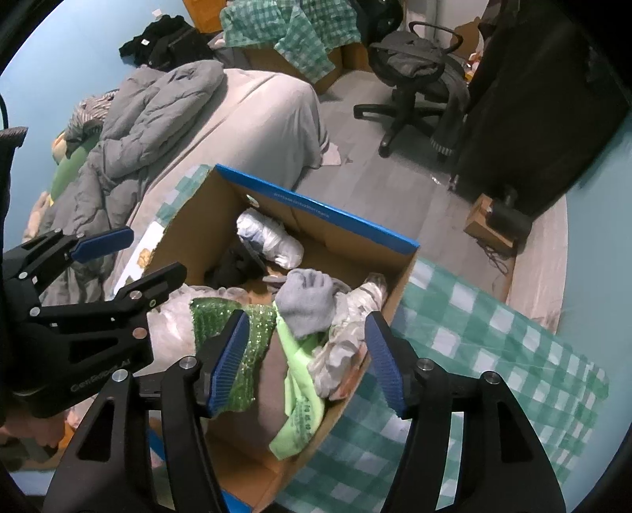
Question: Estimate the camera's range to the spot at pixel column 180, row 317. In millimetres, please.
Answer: 203 mm

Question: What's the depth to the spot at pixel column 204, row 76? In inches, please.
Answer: 29.7 in

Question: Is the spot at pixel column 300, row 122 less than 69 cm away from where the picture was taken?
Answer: No

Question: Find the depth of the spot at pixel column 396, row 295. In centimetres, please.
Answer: 20.1 cm

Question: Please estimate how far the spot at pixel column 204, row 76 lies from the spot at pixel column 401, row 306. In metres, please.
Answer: 1.096 m

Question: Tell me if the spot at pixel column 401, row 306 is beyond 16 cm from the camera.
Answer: Yes

